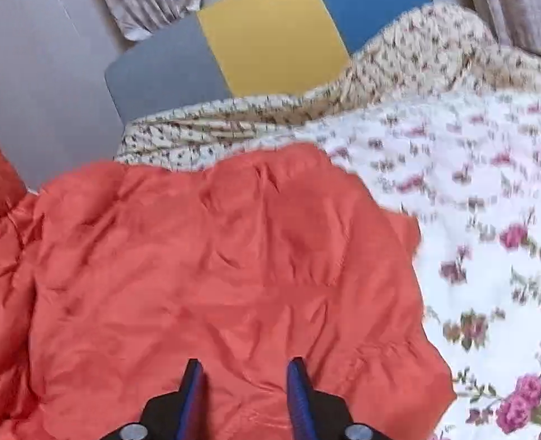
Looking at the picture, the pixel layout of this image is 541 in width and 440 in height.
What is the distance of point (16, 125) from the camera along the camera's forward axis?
1.38 meters

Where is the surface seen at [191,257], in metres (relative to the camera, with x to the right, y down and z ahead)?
(-0.042, 0.020, 0.182)

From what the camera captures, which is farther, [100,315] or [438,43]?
[438,43]

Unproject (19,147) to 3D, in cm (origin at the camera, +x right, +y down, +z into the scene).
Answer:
(-129.3, -45.5, 145.0)

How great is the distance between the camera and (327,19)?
36.79 inches

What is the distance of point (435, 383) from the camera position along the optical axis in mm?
115

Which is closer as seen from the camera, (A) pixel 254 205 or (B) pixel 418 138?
(A) pixel 254 205

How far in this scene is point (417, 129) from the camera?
37.5 centimetres

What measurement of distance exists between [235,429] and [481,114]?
1.445ft

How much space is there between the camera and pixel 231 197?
0.702 feet

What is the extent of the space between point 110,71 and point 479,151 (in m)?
1.18

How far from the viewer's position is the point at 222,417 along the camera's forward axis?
11.2 cm

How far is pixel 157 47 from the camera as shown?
3.324 feet

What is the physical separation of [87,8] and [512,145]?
1563 millimetres

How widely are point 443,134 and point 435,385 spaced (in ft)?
1.03

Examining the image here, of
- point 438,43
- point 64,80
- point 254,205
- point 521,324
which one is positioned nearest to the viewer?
point 521,324

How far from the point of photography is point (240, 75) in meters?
1.00

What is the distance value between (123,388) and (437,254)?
0.20 metres

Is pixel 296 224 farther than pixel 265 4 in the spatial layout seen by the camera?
No

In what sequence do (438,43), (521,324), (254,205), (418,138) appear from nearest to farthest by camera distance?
(521,324)
(254,205)
(418,138)
(438,43)

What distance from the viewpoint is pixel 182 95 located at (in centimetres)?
103.6

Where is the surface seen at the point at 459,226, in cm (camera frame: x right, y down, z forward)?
(13.3, -0.1, 21.8)

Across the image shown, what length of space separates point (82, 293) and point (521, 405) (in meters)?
0.23
